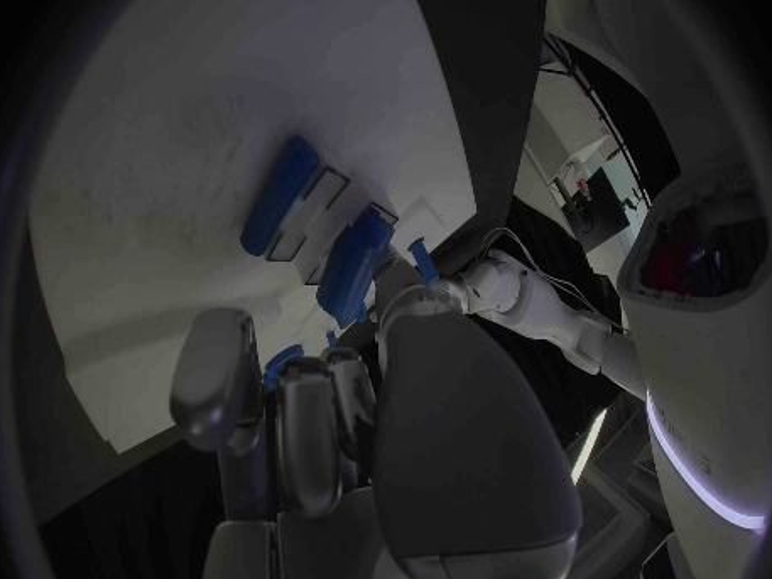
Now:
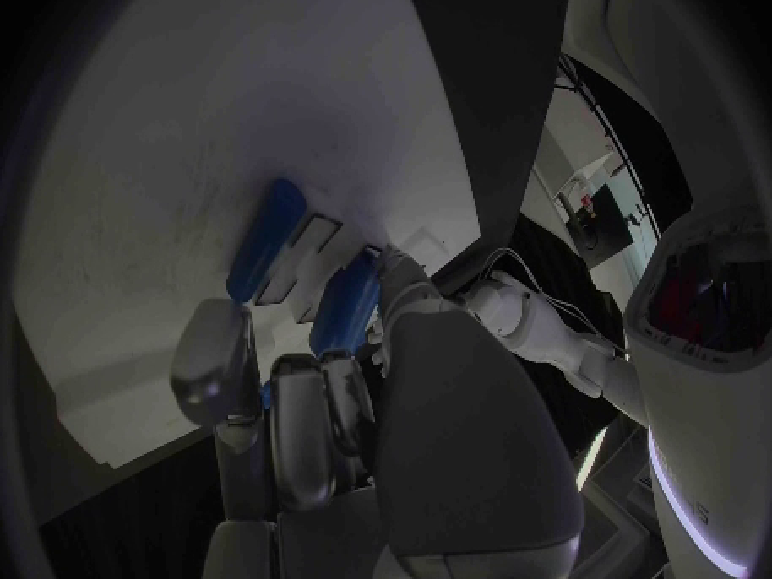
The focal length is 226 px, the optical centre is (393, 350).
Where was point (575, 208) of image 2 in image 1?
[571, 192]
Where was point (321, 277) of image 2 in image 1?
[329, 235]
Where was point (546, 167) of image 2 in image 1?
[543, 154]
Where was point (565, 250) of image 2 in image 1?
[561, 234]
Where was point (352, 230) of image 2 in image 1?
[358, 188]
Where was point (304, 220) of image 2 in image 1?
[317, 173]
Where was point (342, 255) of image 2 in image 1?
[348, 214]
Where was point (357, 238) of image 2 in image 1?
[363, 196]
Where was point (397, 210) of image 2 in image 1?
[398, 177]
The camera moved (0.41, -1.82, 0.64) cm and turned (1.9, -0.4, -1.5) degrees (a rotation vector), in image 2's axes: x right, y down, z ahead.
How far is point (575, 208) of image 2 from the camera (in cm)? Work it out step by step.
In image 1: (571, 192)
Lens distortion: too large to triangulate
Depth ≈ 112.5 cm
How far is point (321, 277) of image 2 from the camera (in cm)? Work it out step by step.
In image 1: (329, 235)
Lens distortion: too large to triangulate
Depth ≈ 12.0 cm
